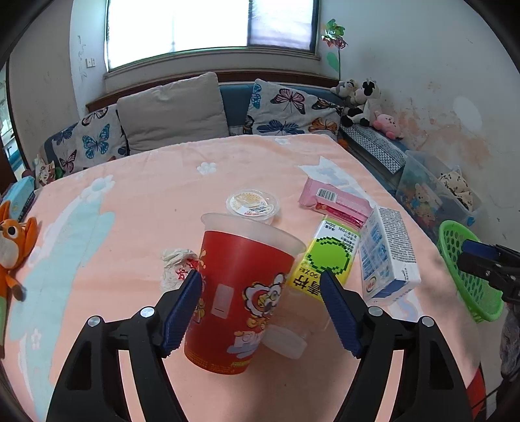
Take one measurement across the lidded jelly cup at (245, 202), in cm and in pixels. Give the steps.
True span: about 6.9 cm
Endpoints: (228, 198), (278, 210)
Apparent span = sqrt((278 - 228)^2 + (210 - 198)^2) = 51 px
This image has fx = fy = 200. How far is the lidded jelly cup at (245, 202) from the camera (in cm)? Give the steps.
Depth = focal length * true span / apparent span = 200 * 6.9 / 51 = 27.1 cm
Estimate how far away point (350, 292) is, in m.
0.088
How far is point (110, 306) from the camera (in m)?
0.174
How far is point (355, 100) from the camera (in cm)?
104.5
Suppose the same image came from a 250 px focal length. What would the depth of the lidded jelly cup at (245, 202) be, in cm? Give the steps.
Depth = focal length * true span / apparent span = 250 * 6.9 / 51 = 33.8 cm
